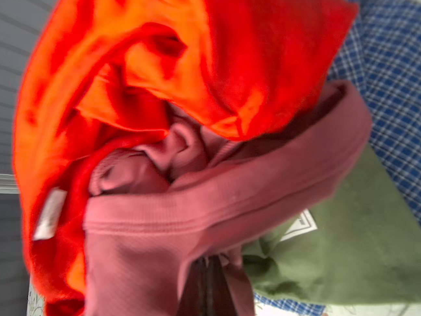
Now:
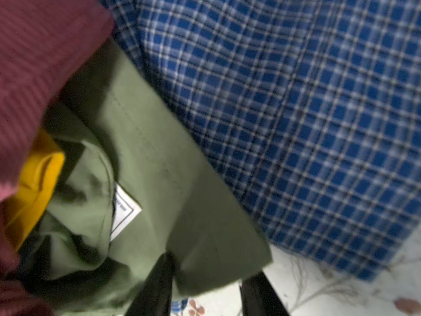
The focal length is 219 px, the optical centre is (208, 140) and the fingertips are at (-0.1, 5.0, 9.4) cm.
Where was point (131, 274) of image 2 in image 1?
[279, 272]
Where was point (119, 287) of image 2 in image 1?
[271, 279]
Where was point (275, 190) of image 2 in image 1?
out of view
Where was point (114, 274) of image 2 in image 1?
[269, 267]
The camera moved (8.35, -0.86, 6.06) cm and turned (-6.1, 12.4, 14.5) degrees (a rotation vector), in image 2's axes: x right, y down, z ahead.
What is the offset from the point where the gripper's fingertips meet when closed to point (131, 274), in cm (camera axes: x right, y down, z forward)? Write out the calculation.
In image 1: (279, 272)
Lens distortion: small
Without the rotation = (279, 272) rotated by (6.1, -12.4, -14.5) degrees = (252, 222)
Parallax in x = 252 − 131 = 121 px
Pixels from centre = 252 − 208 = 44 px
Depth = (focal length × move right − pixels from centre × move ahead) / parallax = (219 × 8.35 − 44 × 6.06) / 121 = (1828.65 − 266.64) / 121 = 1562.01 / 121 = 12.9 cm
Right of the camera ≈ -4.5 cm
Down from the camera ≈ 7.4 cm
Offset = (right, down, depth) − fingertips = (-4.5, 7.4, 12.9) − (-0.1, 5.0, 9.4) = (-4.4, 2.4, 3.5) cm
Between the fingers? no
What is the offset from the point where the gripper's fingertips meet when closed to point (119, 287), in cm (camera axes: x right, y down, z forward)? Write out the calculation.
In image 1: (271, 279)
Lens distortion: small
Without the rotation = (271, 279) rotated by (6.1, -12.4, -14.5) degrees = (247, 230)
Parallax in x = 247 − 119 = 128 px
Pixels from centre = 247 − 208 = 39 px
Depth = (focal length × move right − pixels from centre × move ahead) / parallax = (219 × 8.35 − 39 × 6.06) / 128 = (1828.65 − 236.34) / 128 = 1592.31 / 128 = 12.4 cm
Right of the camera ≈ -5.0 cm
Down from the camera ≈ 7.8 cm
Offset = (right, down, depth) − fingertips = (-5.0, 7.8, 12.4) − (-0.1, 5.0, 9.4) = (-4.9, 2.8, 3.0) cm
Between the fingers? no
